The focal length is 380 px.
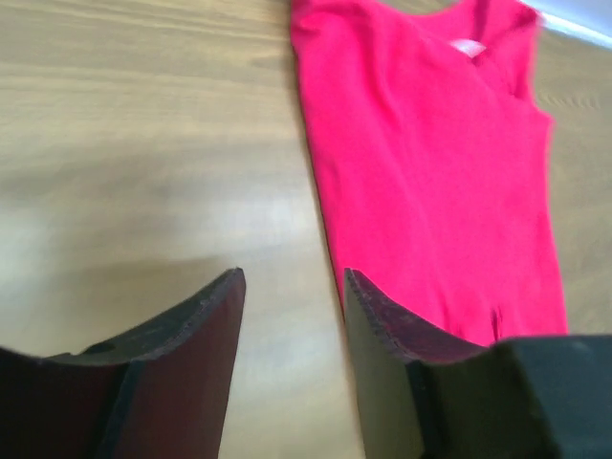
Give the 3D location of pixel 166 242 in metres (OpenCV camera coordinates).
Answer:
(-0.078, 0.004, 0.205)

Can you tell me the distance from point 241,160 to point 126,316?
10.8 centimetres

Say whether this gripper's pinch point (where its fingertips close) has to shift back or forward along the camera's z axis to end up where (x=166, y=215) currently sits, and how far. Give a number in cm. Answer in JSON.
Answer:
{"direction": "forward", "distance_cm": 5.5}

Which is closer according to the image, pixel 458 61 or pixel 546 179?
pixel 458 61

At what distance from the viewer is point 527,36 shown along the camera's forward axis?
343 millimetres

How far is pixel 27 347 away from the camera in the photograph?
174mm

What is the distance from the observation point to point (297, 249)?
9.65 inches

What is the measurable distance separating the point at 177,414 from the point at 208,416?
0.03 meters

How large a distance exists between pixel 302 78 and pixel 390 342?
203 mm

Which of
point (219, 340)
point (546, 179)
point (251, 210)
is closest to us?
point (219, 340)

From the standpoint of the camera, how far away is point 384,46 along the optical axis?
0.25m

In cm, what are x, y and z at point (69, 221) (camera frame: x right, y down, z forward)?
(-11.7, -0.7, 18.2)

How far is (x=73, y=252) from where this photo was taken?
18.3 cm

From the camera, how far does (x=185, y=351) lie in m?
0.08

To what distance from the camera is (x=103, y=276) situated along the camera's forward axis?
0.622ft

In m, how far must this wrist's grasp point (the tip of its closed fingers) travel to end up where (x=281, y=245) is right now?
0.09

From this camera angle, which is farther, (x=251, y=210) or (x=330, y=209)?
(x=330, y=209)

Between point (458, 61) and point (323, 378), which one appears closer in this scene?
point (323, 378)

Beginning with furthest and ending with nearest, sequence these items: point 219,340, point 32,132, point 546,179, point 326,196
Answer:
point 546,179
point 326,196
point 32,132
point 219,340

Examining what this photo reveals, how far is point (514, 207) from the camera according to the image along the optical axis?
1.136 feet

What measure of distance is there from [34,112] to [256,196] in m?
0.12

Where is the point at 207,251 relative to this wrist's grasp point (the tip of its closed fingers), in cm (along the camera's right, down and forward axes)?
(-5.2, -0.7, 6.6)

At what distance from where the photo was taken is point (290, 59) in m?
0.24

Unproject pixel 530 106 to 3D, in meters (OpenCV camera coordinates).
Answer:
(0.211, -0.122, 0.352)

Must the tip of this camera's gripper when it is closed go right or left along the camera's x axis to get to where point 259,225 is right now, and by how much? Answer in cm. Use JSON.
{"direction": "left", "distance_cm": 2.4}

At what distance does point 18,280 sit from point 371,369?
6.77 inches

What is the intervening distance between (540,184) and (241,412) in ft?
1.14
